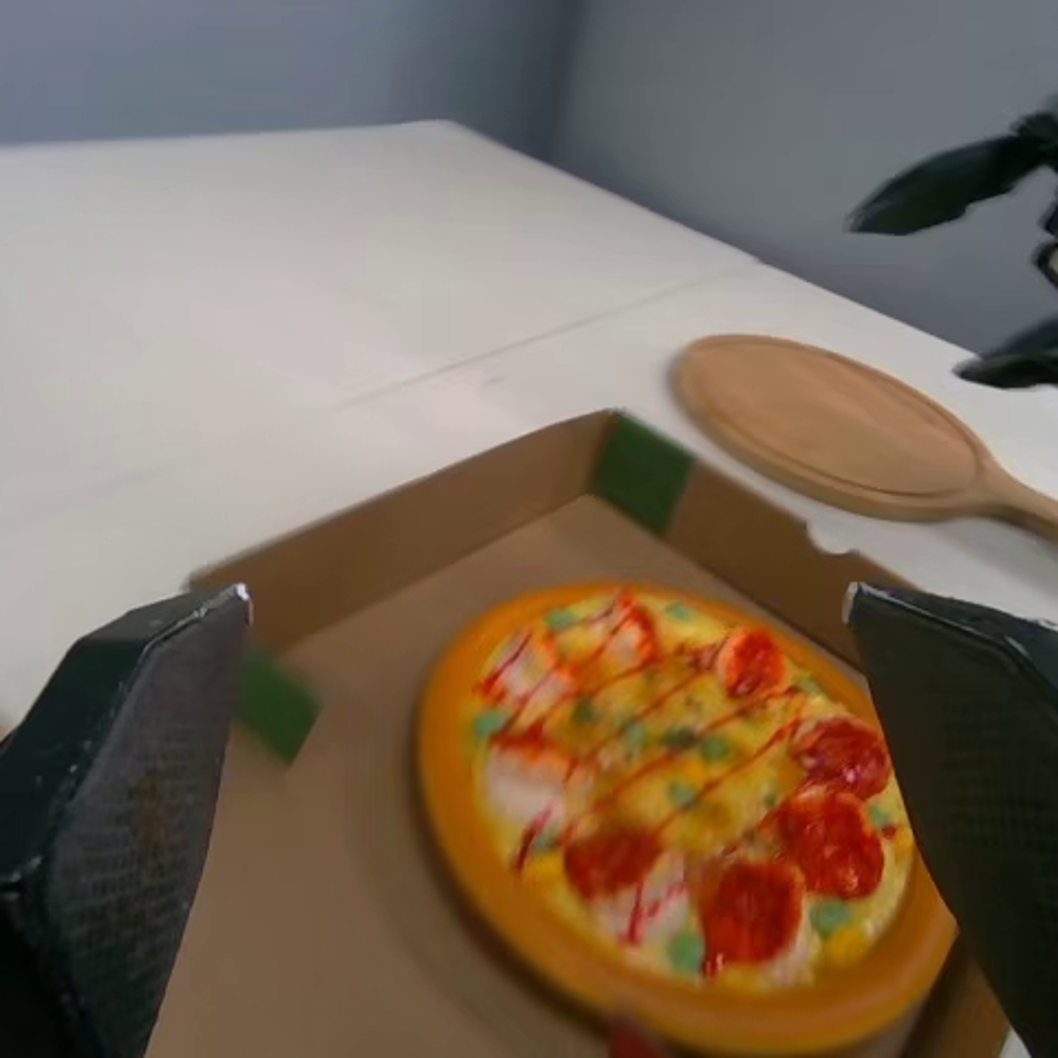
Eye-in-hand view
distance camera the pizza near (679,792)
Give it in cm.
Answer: 24.7 cm, roughly.
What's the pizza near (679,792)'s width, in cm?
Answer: That'd be about 13.4 cm.
